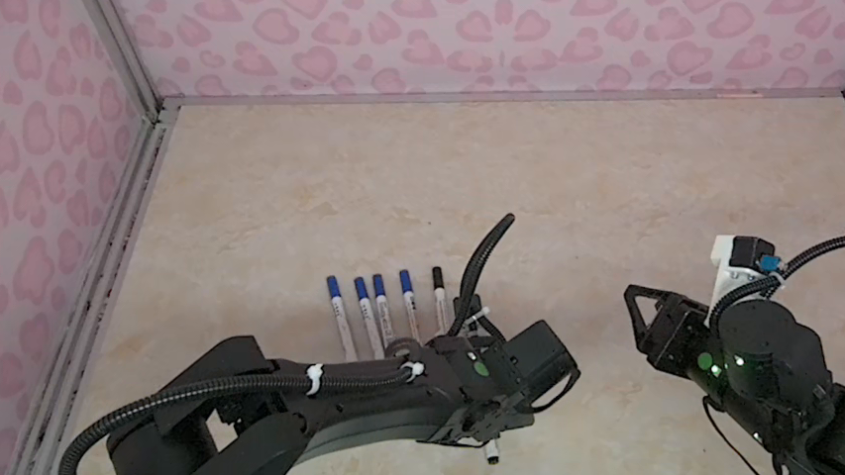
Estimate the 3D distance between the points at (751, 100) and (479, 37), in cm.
47.0
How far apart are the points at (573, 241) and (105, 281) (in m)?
0.66
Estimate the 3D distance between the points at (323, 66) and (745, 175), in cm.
69.1
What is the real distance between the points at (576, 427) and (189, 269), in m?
0.56
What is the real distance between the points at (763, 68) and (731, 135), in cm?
13.2
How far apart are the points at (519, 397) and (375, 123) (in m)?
0.62
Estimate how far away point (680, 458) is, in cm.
86.0
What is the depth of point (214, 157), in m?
1.18
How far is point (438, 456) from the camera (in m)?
0.86
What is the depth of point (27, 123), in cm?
95.2
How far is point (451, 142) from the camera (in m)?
1.18
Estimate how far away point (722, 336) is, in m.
0.57
